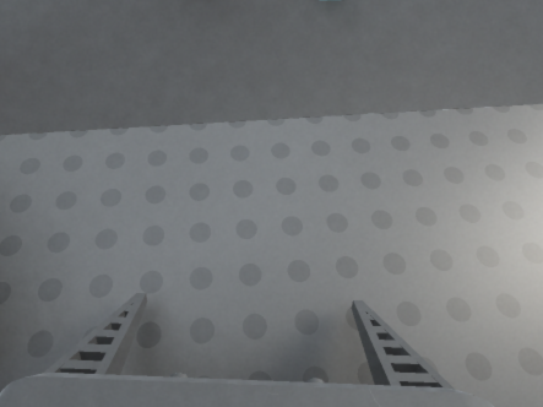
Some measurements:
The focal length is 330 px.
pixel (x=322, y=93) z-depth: 4.6 ft
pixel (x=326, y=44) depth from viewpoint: 5.0 ft
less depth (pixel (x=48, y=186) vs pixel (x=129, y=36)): pixel (x=48, y=186)
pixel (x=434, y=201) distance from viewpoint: 0.6 ft
